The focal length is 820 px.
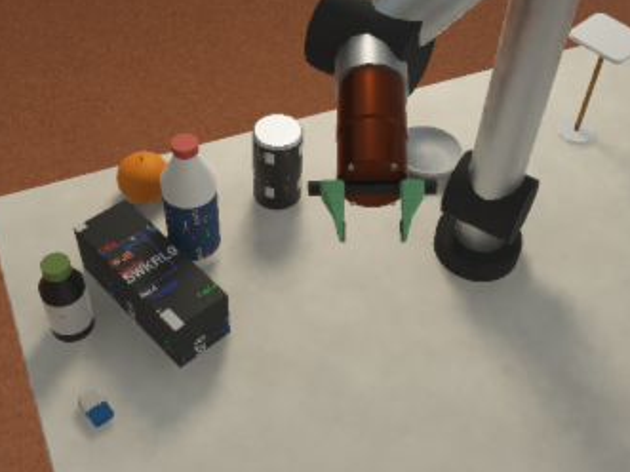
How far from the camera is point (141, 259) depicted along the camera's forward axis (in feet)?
3.206

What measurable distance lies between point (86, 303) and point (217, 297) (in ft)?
0.492

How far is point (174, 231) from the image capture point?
3.353 ft

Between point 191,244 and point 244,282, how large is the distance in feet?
0.271

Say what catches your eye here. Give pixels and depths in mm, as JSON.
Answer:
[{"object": "bottle", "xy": [191, 202], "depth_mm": 975}, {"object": "bowl", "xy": [433, 151], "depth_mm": 1217}, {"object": "plug", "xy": [96, 406], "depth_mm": 929}]

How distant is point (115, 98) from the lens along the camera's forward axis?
8.173 feet

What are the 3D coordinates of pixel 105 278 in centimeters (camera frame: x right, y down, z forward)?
(-24.6, 4.9, 101.4)

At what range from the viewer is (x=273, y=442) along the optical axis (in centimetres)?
91.9

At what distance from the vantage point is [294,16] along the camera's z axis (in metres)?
2.804

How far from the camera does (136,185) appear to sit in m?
1.091

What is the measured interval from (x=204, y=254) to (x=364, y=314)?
214 mm

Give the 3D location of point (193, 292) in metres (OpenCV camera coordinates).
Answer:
(-0.135, 0.062, 0.950)

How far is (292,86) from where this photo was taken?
2560 mm

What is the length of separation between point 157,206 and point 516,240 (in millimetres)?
483

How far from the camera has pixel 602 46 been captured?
110.0 centimetres
